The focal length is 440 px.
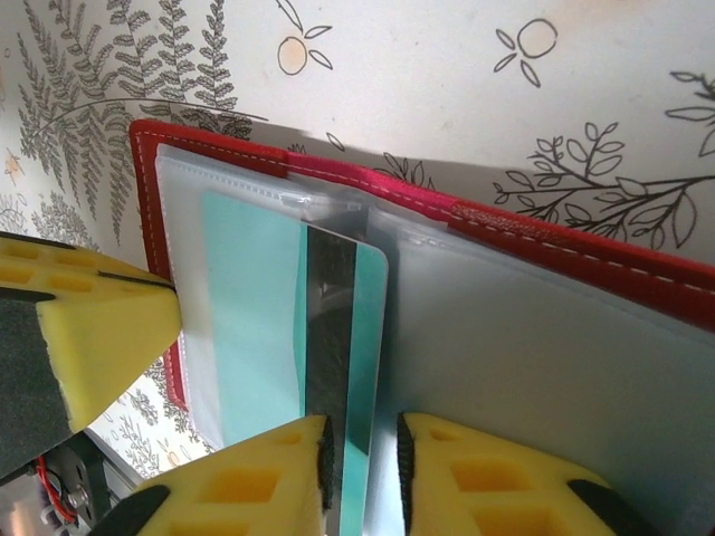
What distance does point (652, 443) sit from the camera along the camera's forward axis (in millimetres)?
61

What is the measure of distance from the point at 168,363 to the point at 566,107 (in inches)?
6.10

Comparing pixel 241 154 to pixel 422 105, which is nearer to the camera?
pixel 422 105

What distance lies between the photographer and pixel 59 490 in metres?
0.299

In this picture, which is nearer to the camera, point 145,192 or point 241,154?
point 241,154

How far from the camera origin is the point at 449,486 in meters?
0.062

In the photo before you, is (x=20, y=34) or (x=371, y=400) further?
(x=20, y=34)

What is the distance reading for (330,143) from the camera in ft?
0.315

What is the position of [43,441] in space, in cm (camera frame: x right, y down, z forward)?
(-7.5, 4.1, 10.1)

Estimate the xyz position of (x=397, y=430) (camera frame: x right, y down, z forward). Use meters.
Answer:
(0.008, 0.035, 0.094)

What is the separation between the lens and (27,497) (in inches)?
15.19

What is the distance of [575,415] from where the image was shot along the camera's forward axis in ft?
0.218

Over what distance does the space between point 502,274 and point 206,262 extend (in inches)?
3.07

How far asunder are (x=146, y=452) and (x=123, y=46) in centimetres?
18.2

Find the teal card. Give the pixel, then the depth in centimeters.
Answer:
(251,313), 10.8 centimeters

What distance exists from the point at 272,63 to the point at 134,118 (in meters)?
0.065

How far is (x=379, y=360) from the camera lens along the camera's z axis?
0.293 ft

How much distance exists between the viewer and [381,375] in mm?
90
